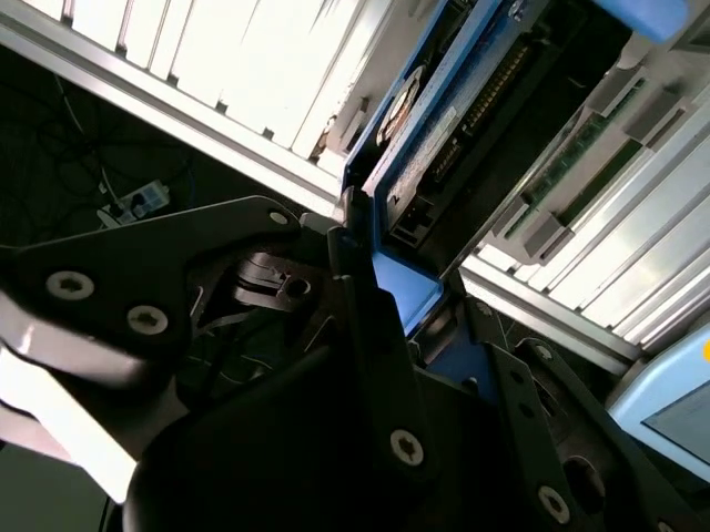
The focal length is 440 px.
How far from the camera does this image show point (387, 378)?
0.077m

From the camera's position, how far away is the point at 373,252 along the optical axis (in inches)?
5.12

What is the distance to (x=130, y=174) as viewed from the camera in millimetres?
1250

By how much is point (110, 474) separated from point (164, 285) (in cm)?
3.0

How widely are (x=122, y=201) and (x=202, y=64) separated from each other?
112.5 cm

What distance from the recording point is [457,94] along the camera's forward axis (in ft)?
0.421

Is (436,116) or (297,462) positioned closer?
(297,462)

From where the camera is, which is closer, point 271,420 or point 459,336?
point 271,420

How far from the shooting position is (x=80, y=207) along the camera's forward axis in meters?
1.303

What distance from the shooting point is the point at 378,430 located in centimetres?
6.6

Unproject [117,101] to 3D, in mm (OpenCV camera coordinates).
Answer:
(-182, -125, 334)

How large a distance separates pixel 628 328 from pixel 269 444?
1.459 feet

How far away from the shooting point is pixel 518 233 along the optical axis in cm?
35.9

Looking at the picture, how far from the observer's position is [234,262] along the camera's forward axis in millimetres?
98

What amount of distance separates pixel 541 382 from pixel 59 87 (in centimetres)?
141.0

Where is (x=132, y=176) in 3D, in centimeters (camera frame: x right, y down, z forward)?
(-63.5, -25.1, 125.4)

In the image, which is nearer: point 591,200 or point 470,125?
point 470,125

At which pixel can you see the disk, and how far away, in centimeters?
(460, 116), 12.2 centimeters
